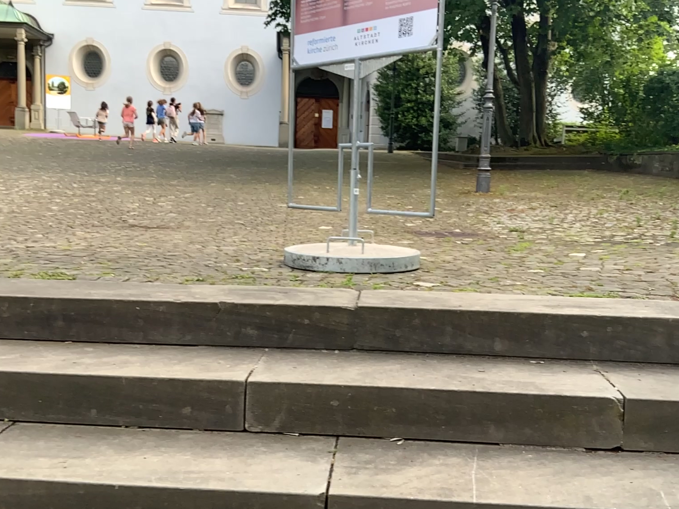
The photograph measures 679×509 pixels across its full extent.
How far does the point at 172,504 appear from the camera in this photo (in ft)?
5.36

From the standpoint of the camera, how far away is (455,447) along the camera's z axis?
190 cm

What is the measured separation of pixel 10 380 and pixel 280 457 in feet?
2.72

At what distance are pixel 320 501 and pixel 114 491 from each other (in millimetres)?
469

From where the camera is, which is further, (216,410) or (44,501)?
(216,410)

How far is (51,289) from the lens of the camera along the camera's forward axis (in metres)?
2.42

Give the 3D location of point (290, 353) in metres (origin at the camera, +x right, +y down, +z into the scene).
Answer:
(-0.14, 0.29, 2.11)

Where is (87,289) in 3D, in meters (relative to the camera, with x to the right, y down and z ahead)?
(-0.85, 0.12, 2.44)

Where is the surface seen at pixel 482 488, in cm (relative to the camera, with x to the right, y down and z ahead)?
(33, 54, 166)

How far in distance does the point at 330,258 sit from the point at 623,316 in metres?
1.16

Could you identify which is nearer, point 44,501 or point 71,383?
point 44,501

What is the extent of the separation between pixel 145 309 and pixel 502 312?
1159 millimetres

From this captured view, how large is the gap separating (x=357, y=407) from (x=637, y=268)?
1.78 meters

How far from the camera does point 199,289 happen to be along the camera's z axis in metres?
2.47

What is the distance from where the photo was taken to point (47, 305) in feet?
7.73

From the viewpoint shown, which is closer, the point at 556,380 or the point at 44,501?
the point at 44,501

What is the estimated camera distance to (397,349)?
2.13m

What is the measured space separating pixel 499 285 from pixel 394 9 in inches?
50.1

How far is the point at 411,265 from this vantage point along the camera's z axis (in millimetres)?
2912

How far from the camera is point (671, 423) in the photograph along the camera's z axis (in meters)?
1.86

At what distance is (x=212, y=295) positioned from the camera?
7.86 feet
